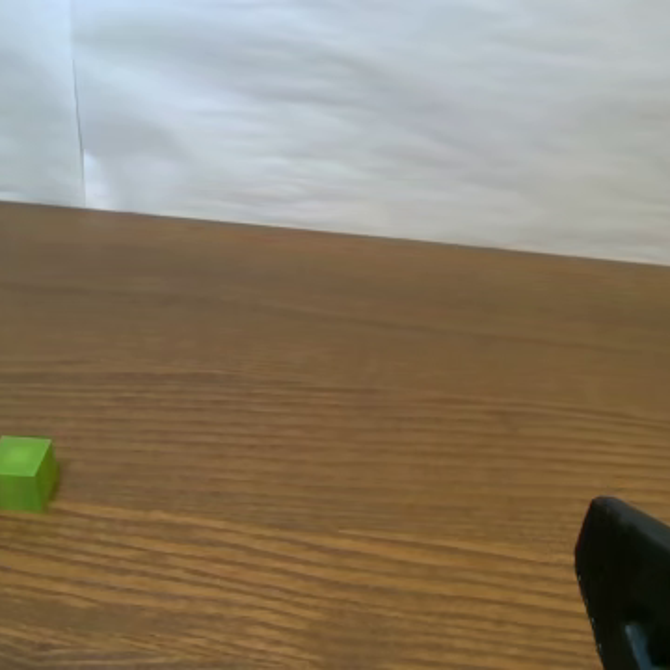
The approach depth from the fingertips to the solid green cube is about 0.16m.
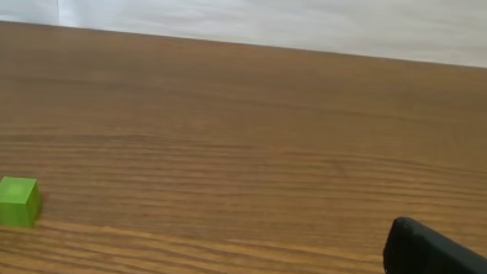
The approach depth from the fingertips to the solid green cube is about 0.16m.
